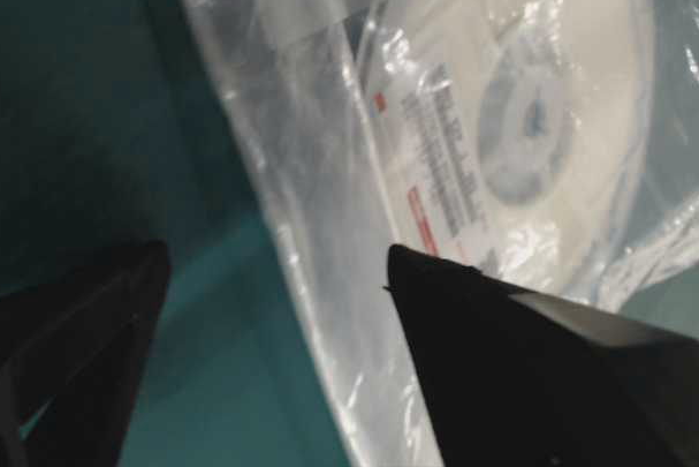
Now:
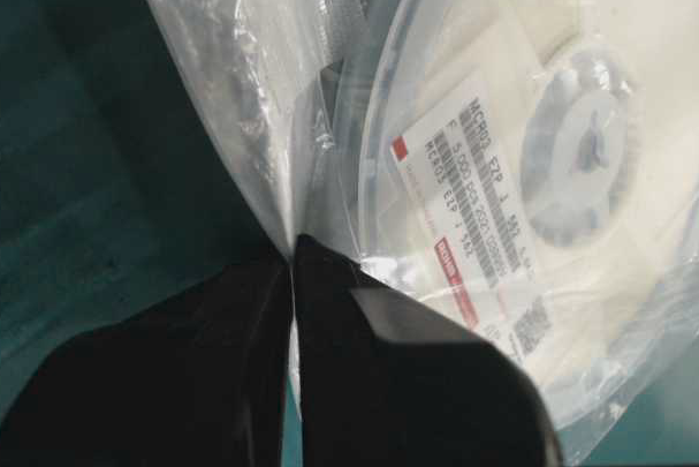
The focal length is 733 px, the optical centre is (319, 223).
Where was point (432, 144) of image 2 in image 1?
[406, 102]
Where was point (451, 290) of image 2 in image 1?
[421, 235]
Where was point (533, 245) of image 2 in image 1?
[487, 201]
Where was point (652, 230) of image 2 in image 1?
[586, 194]
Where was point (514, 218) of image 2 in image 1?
[471, 175]
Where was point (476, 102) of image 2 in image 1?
[441, 67]
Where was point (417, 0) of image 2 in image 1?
out of view
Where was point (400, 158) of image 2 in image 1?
[380, 111]
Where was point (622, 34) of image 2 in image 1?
[561, 15]
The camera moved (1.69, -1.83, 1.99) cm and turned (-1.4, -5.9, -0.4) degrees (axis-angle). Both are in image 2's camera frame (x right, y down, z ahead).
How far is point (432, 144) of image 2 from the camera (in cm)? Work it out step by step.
Match in image 1: (406, 102)
Lens distortion: small
Corrected for the turn = (406, 102) rotated by (1.4, 5.9, 0.4) degrees = (485, 82)
Disparity in y = 82 - 144 = -62 px
Pixels from centre = 82 - 223 = -141 px
Depth = (focal length * move down - pixels from centre * move ahead) / disparity = (733 * (-1.83) - (-141) * 1.99) / (-62) = (-1341.39 - (-280.59)) / (-62) = -1060.8 / (-62) = 17.1 cm
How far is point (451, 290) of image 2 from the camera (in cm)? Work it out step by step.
Match in image 1: (421, 235)
Lens distortion: small
Corrected for the turn = (421, 235) rotated by (1.4, 5.9, 0.4) degrees = (499, 218)
Disparity in y = 218 - 290 = -72 px
Pixels from centre = 218 - 223 = -5 px
Depth = (focal length * move down - pixels from centre * move ahead) / disparity = (733 * (-1.83) - (-5) * 1.99) / (-72) = (-1341.39 - (-9.95)) / (-72) = -1331.44 / (-72) = 18.5 cm
